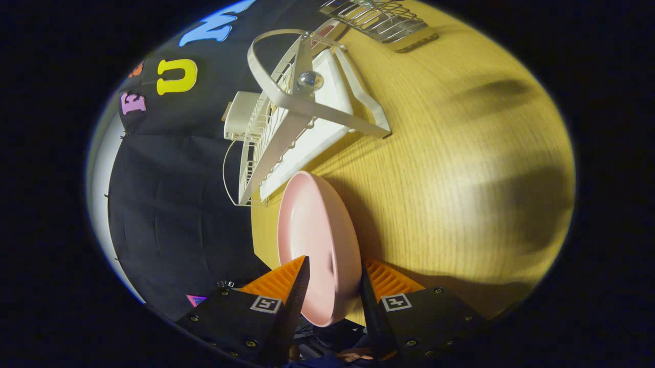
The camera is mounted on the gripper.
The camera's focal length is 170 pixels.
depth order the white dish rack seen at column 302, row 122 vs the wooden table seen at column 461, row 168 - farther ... white dish rack
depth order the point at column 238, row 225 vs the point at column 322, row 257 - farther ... point at column 238, row 225
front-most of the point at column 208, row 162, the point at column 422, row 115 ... point at column 422, row 115
